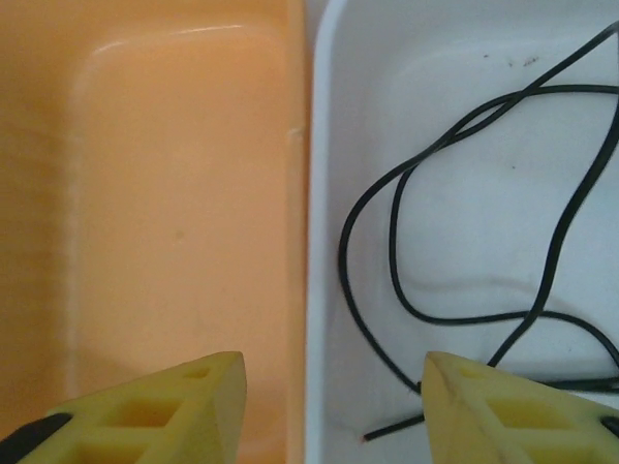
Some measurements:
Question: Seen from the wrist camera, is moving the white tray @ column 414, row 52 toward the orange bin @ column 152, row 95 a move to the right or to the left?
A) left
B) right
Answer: A

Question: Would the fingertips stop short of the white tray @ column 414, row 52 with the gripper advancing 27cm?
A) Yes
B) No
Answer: B

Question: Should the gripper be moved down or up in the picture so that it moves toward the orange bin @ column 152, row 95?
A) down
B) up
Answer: B

